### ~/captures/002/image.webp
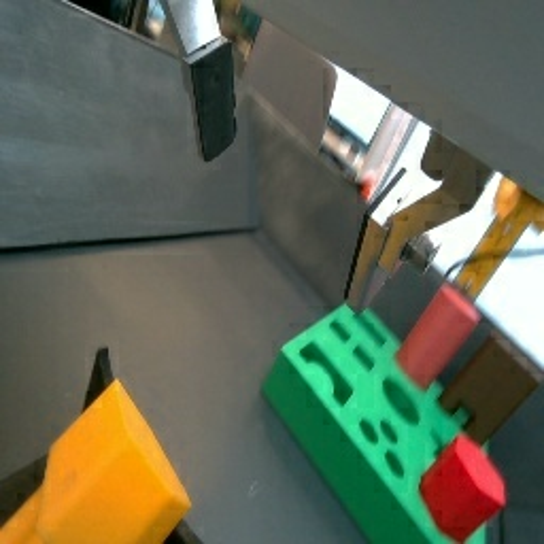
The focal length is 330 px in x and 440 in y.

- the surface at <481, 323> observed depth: 18.6 inches.
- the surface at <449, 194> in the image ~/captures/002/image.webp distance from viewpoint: 3.3 inches.
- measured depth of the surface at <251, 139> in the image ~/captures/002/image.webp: 25.5 inches.
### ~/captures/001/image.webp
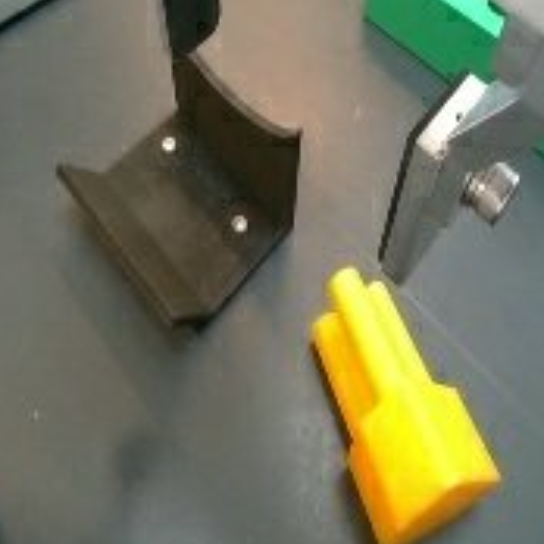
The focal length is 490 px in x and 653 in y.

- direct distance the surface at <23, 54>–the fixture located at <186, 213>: 8.0 inches.
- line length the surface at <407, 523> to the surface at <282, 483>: 3.0 inches.
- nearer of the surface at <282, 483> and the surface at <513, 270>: The surface at <282, 483>.
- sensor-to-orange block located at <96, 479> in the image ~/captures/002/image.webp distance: 5.1 inches.
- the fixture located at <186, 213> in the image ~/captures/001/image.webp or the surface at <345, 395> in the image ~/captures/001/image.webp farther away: The fixture located at <186, 213> in the image ~/captures/001/image.webp.
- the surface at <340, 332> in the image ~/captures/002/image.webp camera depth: 17.8 inches.
